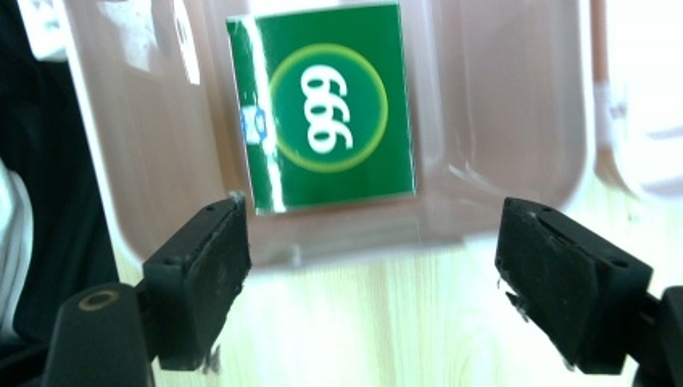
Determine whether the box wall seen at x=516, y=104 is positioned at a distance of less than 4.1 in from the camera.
No.

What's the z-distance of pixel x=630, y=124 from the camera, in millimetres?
It's about 235 mm away.

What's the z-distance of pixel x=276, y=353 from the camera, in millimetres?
Somewhere near 257 mm.

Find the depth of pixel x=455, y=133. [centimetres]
I'd estimate 23.3 cm.

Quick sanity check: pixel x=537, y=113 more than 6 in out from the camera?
Yes.

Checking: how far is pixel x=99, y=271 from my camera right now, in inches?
Estimated at 12.1 in.

